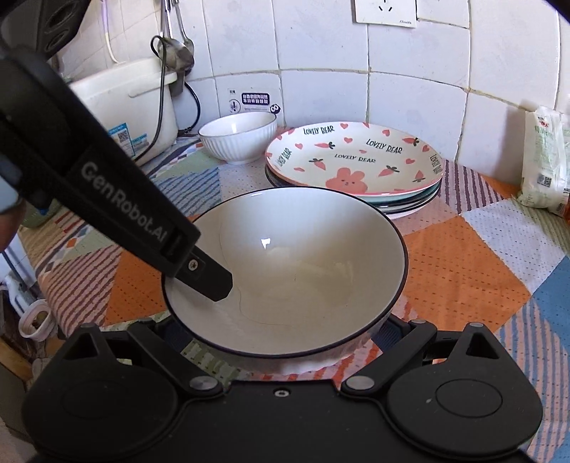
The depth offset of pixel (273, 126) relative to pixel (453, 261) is 6 inches.
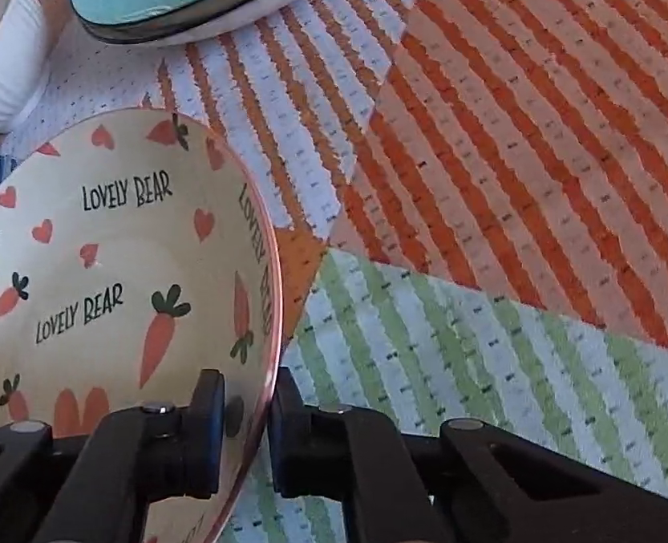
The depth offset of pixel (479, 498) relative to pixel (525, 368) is -3 inches.
